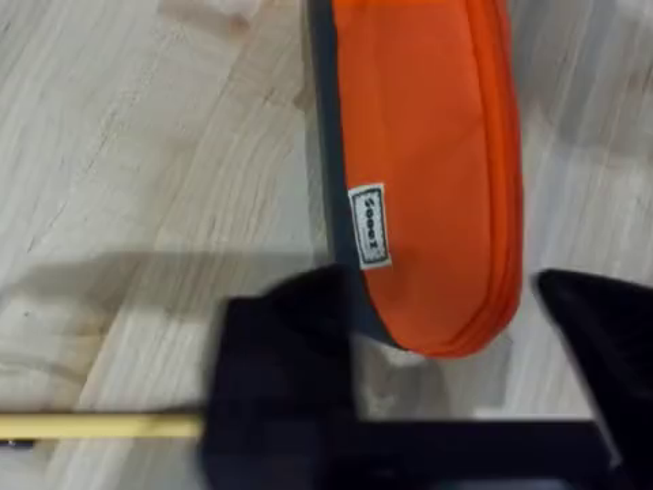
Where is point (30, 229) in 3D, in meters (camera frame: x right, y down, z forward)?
(-0.139, -0.007, 0.235)

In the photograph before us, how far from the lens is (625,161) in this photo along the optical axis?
318 mm

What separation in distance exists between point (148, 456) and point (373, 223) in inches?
5.94

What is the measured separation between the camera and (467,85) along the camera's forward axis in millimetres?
191

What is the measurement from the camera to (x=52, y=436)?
21.8cm

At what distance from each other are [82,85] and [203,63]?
0.06 m

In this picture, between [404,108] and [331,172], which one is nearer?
[404,108]

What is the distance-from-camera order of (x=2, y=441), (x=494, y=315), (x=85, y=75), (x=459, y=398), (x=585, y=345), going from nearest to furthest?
(x=585, y=345)
(x=494, y=315)
(x=2, y=441)
(x=85, y=75)
(x=459, y=398)

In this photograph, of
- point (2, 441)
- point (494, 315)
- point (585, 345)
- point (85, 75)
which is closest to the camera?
point (585, 345)

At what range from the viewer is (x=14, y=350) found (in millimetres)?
226

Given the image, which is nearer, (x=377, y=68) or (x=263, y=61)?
(x=377, y=68)

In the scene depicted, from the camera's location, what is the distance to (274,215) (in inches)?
10.29

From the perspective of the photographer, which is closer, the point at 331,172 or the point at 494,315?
the point at 494,315

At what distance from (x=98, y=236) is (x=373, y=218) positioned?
13.3 cm

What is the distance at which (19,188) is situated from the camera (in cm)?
23.6

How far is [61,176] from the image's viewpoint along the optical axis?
0.790 ft

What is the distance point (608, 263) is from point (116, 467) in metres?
0.30

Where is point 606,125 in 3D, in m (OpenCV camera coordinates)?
(0.181, -0.077, 0.318)

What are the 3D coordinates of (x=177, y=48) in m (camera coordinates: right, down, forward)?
(-0.078, -0.103, 0.262)

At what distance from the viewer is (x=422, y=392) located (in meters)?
0.27

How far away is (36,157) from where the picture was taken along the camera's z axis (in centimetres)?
24.0

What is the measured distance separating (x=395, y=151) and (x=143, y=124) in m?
0.13
